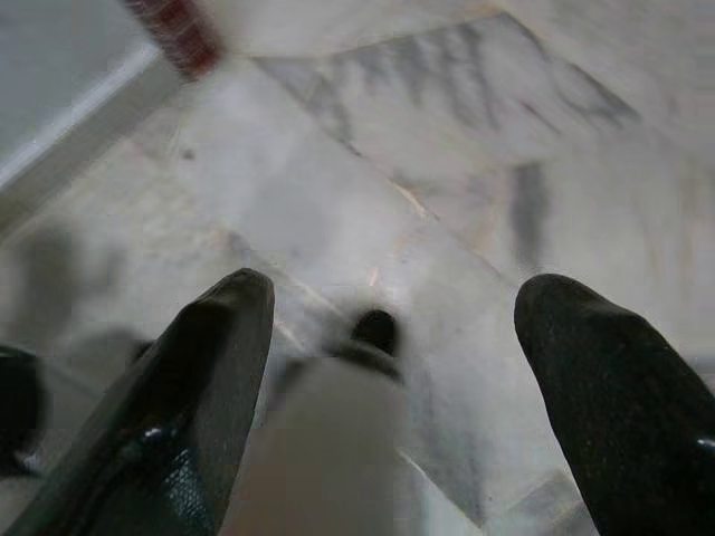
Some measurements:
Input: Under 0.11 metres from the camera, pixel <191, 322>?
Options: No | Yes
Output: Yes
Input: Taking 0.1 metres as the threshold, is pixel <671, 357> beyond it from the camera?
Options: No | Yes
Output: No
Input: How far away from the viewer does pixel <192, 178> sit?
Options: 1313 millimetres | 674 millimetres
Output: 674 millimetres
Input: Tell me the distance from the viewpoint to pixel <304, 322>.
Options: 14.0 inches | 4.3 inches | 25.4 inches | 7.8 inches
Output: 25.4 inches
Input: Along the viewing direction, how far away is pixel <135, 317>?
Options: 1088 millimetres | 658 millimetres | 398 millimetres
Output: 658 millimetres
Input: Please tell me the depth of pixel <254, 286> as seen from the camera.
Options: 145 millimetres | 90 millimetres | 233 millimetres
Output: 90 millimetres
